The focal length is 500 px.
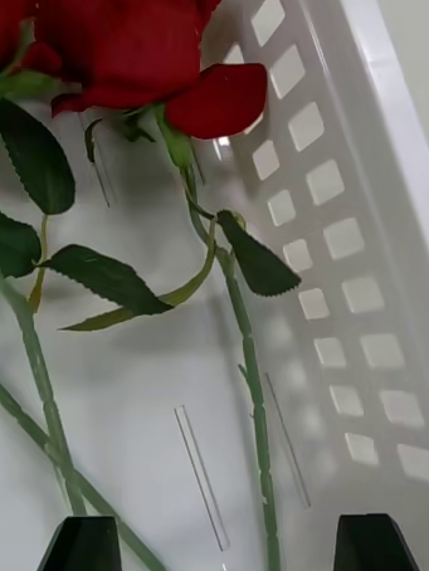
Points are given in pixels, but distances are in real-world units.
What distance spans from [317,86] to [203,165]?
78 millimetres

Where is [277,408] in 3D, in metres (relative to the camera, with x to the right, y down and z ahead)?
(0.032, 0.062, 0.251)

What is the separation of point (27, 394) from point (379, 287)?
6.27 inches

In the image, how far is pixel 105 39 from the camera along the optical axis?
184mm

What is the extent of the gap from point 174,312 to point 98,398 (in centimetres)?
5.4

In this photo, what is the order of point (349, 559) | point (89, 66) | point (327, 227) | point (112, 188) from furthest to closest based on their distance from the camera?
point (112, 188), point (327, 227), point (89, 66), point (349, 559)

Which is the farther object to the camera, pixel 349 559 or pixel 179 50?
pixel 179 50

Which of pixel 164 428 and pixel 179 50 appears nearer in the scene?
pixel 179 50

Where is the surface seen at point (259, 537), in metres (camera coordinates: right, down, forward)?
(0.022, 0.124, 0.242)

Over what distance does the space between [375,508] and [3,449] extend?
17.7 centimetres

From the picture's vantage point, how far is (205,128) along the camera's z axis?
20.8cm

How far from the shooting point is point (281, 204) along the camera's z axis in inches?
9.47

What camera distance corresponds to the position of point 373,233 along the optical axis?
0.192m

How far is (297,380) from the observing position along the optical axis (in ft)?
0.836

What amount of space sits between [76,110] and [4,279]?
0.075 m

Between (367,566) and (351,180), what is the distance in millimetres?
138

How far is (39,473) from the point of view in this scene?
0.219 m

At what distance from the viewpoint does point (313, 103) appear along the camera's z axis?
20.1 centimetres

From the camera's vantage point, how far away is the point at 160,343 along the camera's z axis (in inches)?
9.45

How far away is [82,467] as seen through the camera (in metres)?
0.224

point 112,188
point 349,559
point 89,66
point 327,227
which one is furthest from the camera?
point 112,188

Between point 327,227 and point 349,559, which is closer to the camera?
point 349,559

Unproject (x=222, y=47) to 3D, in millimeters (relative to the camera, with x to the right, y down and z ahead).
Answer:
(4, -117, 242)
